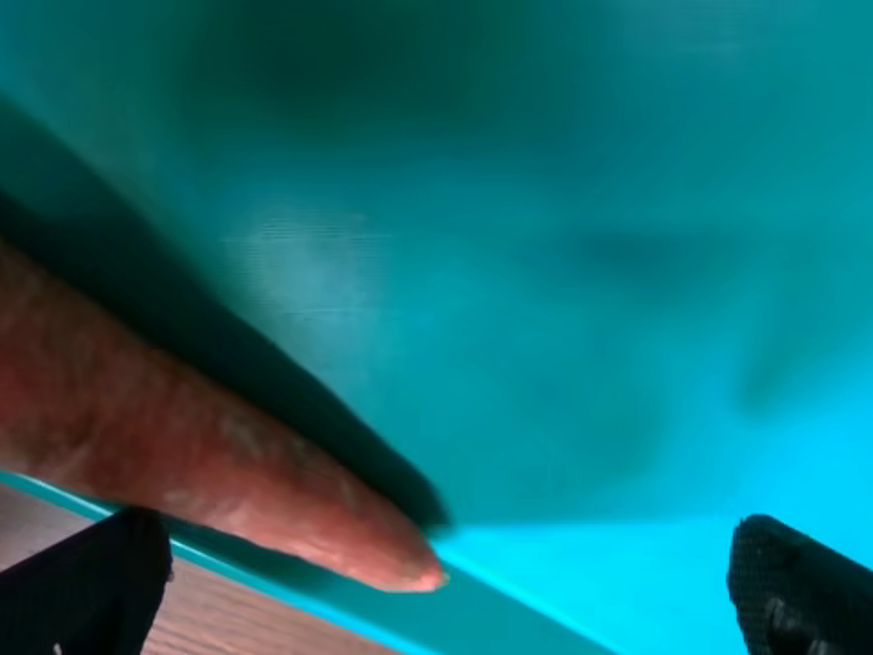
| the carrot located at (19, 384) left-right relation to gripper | Left. |
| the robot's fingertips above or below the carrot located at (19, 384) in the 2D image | Below. |
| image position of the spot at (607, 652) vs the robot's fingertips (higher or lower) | Lower. |
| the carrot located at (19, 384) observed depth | 7.1 cm. |
